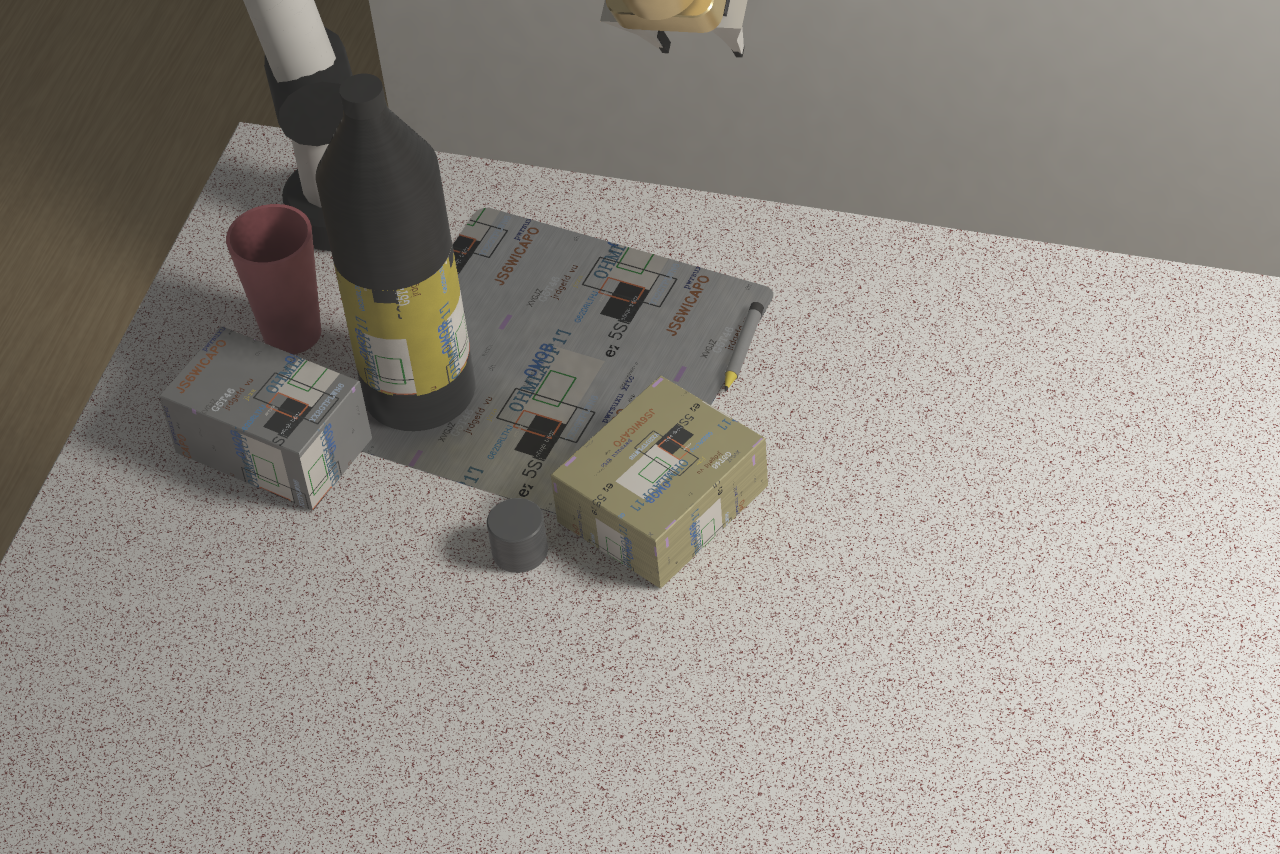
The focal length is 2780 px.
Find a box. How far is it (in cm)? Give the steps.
Position in the image: (266, 417)
Edges: (175, 377), (357, 455)
Size in pixels = sqrt((357 - 175)**2 + (455 - 377)**2) = 198 px
Real size ~ 14.8 cm
Distance from the camera = focal length * real size / size in pixels = 2780 * 14.8 / 198 = 207.8 cm
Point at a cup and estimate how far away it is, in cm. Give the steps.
Position in the image: (278, 274)
Edges: (266, 205), (279, 348)
Size in pixels = sqrt((279 - 266)**2 + (348 - 205)**2) = 144 px
Real size ~ 11.3 cm
Distance from the camera = focal length * real size / size in pixels = 2780 * 11.3 / 144 = 218.2 cm
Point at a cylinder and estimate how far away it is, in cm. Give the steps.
Position in the image: (517, 535)
Edges: (511, 499), (523, 571)
Size in pixels = sqrt((523 - 511)**2 + (571 - 499)**2) = 73 px
Real size ~ 5.3 cm
Distance from the camera = focal length * real size / size in pixels = 2780 * 5.3 / 73 = 201.8 cm
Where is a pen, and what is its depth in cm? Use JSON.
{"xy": [743, 343], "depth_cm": 214.3}
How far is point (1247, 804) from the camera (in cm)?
185.3
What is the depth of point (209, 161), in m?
3.509
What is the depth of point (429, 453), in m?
2.105
